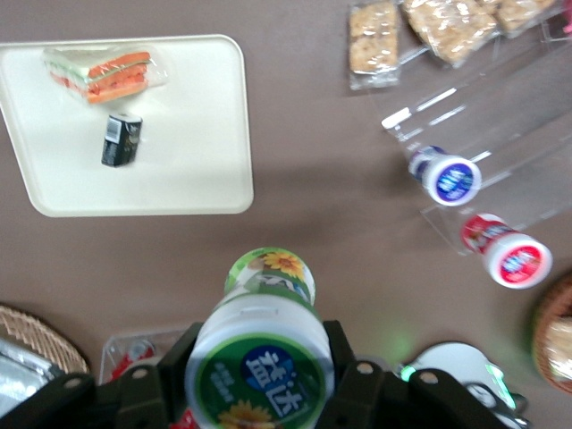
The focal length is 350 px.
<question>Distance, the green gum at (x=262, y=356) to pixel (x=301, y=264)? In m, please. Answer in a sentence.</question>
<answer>The direct distance between the green gum at (x=262, y=356) and pixel (x=301, y=264) works out to 0.083 metres.</answer>
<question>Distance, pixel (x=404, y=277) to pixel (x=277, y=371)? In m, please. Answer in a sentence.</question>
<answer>The direct distance between pixel (x=404, y=277) and pixel (x=277, y=371) works out to 0.534 metres.</answer>
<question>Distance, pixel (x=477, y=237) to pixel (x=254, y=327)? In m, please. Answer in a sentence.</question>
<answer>The direct distance between pixel (x=477, y=237) and pixel (x=254, y=327) works out to 0.348 metres.</answer>
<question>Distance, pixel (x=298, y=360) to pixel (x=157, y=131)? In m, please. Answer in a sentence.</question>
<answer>The direct distance between pixel (x=298, y=360) and pixel (x=157, y=131) works out to 0.498 metres.</answer>
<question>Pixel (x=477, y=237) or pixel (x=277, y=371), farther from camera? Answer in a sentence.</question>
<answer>Out of pixel (x=477, y=237) and pixel (x=277, y=371), the one further from the camera is pixel (x=477, y=237).</answer>
